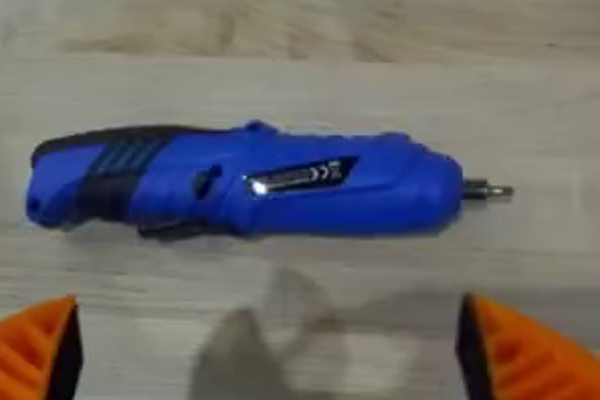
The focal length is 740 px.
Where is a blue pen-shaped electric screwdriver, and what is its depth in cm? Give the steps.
Pixel: (178, 180)
Opposite edges: (30, 181), (463, 177)
Apparent span = sqrt((463 - 30)**2 + (181 - 177)**2) = 433 px
Actual span ~ 19.8 cm
Distance from the camera = focal length * actual span / apparent span = 740 * 19.8 / 433 = 33.8 cm
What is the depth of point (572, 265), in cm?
35.3
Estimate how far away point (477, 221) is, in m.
0.360
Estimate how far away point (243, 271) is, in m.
0.369
